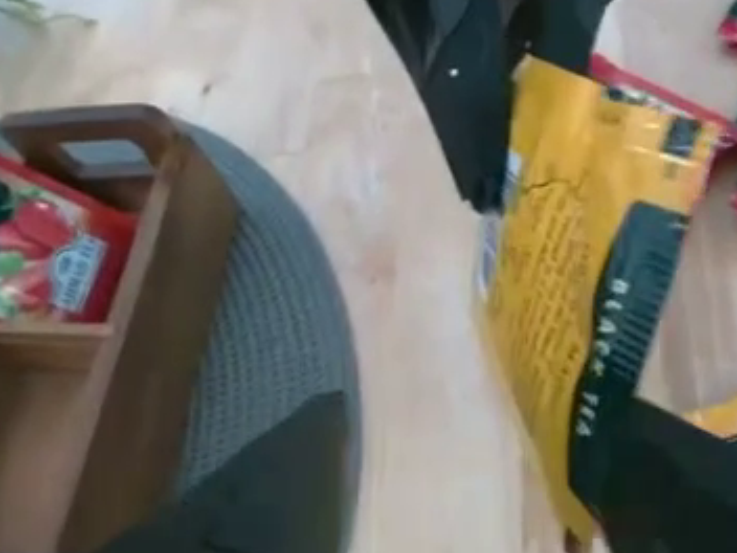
How far off is the red sachet seen at (5, 248) from whoever took this picture? Use a full sentence. The range from the camera to the red sachet seen at (5, 248) is 24.8 cm.
The red sachet seen at (5, 248) is to the right of the end effector, true? Reply YES or NO. NO
